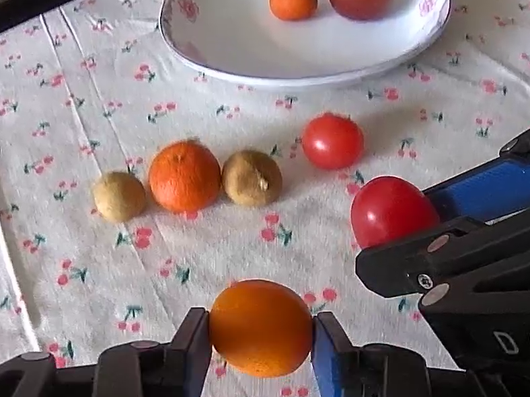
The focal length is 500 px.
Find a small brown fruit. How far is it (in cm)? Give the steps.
Position in the image: (252, 180)
Edges: (222, 178), (282, 178)
Apparent size = 282 - 222 = 60 px
Actual size ~ 2.8 cm
Distance = focal length * actual size / apparent size = 500 * 2.8 / 60 = 23.3 cm
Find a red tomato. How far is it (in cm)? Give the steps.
Position in the image: (331, 138)
Edges: (302, 141), (363, 141)
Apparent size = 363 - 302 = 61 px
Actual size ~ 3.0 cm
Distance = focal length * actual size / apparent size = 500 * 3.0 / 61 = 24.6 cm
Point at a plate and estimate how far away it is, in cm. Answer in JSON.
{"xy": [218, 25], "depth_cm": 32.1}
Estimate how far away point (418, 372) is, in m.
0.089
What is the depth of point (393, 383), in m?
0.086
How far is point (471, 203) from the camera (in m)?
0.161
